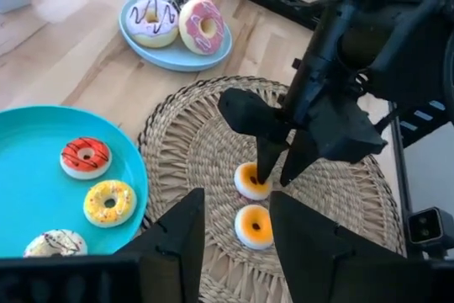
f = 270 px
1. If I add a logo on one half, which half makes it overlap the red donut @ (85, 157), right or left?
Left
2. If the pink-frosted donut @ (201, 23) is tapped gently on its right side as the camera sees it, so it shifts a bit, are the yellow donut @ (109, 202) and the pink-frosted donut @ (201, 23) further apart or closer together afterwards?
Closer together
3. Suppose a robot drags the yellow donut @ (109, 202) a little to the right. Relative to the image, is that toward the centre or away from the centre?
Toward the centre
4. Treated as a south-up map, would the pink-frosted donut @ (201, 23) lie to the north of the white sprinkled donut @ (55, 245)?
No
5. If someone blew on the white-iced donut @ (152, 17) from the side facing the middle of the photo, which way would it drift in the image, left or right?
Left
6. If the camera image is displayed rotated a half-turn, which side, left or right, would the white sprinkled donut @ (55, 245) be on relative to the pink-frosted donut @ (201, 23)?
Right
